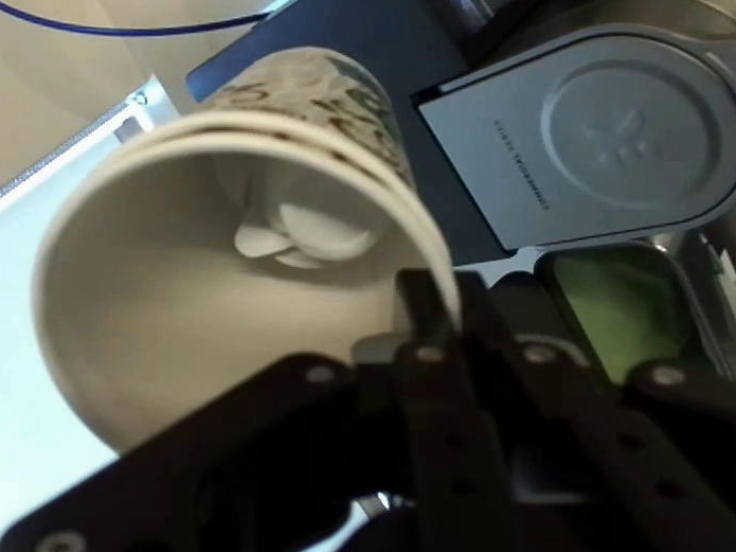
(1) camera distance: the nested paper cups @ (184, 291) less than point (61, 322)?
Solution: no
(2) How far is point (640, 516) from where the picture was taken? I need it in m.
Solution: I'd estimate 0.089 m.
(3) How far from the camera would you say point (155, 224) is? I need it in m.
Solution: Depth: 0.191 m.
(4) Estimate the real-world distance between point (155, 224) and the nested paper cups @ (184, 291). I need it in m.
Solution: Roughly 0.021 m in a straight line.
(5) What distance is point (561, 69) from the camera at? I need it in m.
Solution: It's 0.385 m away.
